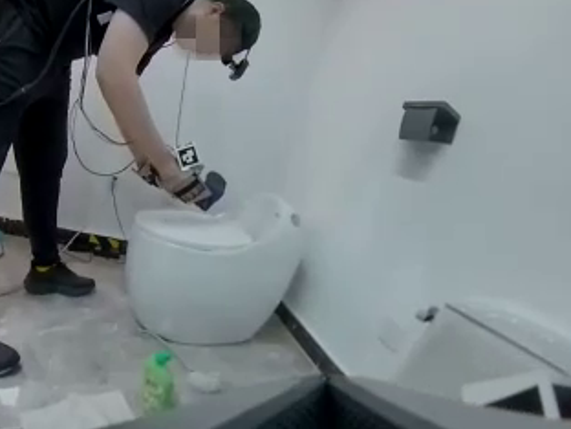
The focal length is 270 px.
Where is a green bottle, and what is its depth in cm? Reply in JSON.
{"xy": [156, 374], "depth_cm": 60.0}
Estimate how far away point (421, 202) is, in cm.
91.6
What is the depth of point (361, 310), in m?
1.048
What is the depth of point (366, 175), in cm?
114.2
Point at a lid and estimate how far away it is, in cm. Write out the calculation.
Pixel: (205, 231)
Opposite edges: (139, 225), (252, 236)
Size in pixels = sqrt((252 - 139)^2 + (236 - 225)^2) = 114 px
True size: about 40.7 cm
Distance from the camera = focal length * true size / size in pixels = 270 * 40.7 / 114 = 96.4 cm
